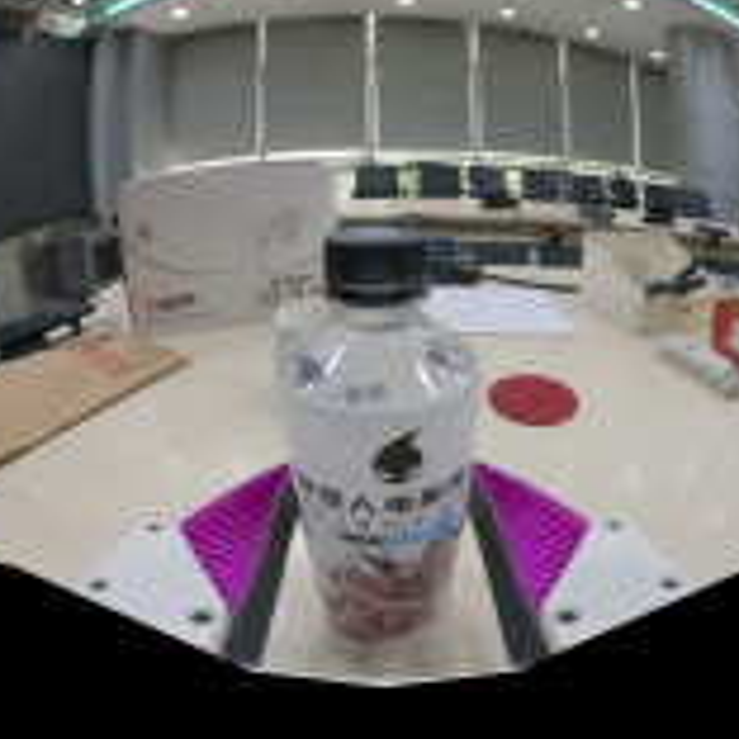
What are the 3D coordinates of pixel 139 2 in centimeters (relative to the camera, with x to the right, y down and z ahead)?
(-241.1, -348.8, 229.1)

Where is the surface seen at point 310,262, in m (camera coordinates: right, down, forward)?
(-0.086, -0.150, 0.574)

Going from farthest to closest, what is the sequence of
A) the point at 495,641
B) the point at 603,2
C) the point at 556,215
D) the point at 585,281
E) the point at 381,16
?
the point at 381,16
the point at 603,2
the point at 556,215
the point at 585,281
the point at 495,641

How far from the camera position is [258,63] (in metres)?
3.937

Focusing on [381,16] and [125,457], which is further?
[381,16]

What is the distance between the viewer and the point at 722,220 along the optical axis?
2885 mm

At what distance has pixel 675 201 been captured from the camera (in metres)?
2.601

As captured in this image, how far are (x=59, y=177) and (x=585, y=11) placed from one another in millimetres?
6030

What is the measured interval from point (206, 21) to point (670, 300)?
17.910 ft

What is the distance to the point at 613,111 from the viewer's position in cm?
427.3

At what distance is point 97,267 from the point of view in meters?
3.117

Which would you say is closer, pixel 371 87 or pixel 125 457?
pixel 125 457

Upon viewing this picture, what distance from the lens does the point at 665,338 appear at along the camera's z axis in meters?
0.428

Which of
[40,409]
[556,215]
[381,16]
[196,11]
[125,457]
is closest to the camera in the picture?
[125,457]

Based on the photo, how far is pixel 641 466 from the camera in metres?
0.271

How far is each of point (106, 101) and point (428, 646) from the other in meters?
5.139

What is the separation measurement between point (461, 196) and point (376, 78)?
185.6 cm

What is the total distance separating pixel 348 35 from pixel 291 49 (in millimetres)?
735

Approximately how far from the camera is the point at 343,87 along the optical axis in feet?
13.669

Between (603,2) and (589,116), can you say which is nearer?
(603,2)

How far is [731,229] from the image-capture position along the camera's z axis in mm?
1849

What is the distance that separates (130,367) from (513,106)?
18.249 ft

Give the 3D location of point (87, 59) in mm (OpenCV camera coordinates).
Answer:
(-3240, -3223, 2686)
